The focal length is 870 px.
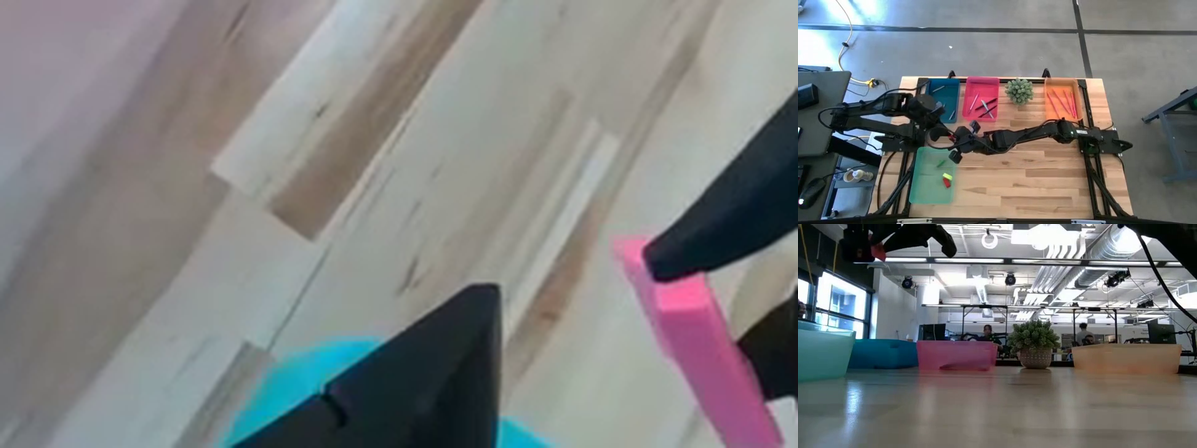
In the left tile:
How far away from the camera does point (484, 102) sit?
0.35 metres

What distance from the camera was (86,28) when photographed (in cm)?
29.9

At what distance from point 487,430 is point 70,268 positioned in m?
0.23

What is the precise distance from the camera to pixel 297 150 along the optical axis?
1.061 ft

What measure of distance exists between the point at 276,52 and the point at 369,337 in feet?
0.36

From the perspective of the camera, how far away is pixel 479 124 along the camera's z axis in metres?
0.35

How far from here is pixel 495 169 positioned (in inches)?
13.85

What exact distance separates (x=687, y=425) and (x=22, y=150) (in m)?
0.29

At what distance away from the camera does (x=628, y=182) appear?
37.6cm

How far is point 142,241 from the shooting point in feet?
1.00

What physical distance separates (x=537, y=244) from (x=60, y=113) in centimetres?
17.9

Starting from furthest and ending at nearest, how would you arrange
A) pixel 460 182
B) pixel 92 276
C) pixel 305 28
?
pixel 460 182 > pixel 305 28 > pixel 92 276

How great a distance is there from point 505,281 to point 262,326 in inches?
3.81

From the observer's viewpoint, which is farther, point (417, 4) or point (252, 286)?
point (417, 4)

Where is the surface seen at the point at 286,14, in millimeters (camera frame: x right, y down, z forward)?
(-39, -76, 322)

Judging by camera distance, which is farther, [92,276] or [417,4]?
[417,4]

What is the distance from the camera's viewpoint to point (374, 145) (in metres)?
0.33

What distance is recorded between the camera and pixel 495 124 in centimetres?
35.2

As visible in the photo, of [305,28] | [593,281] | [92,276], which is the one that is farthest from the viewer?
[593,281]

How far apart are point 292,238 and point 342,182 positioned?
0.089ft

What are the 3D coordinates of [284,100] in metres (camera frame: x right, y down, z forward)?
(-0.039, -0.045, 0.321)

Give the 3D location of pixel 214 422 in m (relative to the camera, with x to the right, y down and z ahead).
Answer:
(-0.059, 0.066, 0.313)

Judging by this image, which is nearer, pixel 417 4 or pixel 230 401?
pixel 230 401
